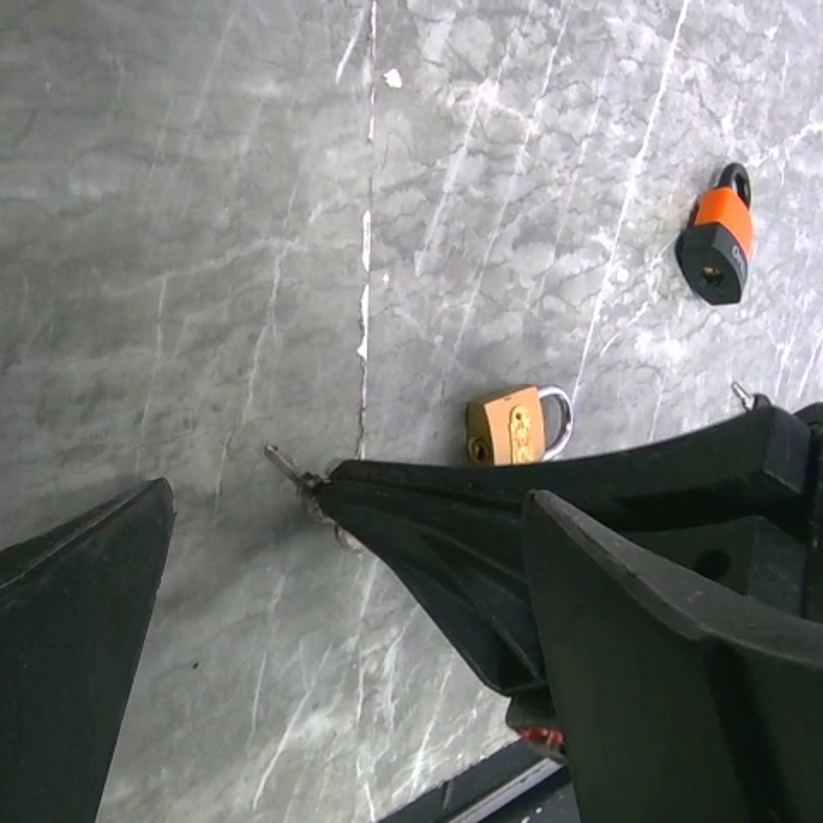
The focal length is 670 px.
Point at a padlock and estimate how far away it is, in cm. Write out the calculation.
Position in the image: (714, 247)
Edges: (714, 187), (714, 304)
Size in the image = 304 - 187 = 117 px
Actual size: about 5.9 cm
Distance = focal length * actual size / size in the image = 670 * 5.9 / 117 = 33.8 cm
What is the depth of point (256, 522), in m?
0.19
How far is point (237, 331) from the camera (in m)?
0.18
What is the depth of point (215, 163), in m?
0.17
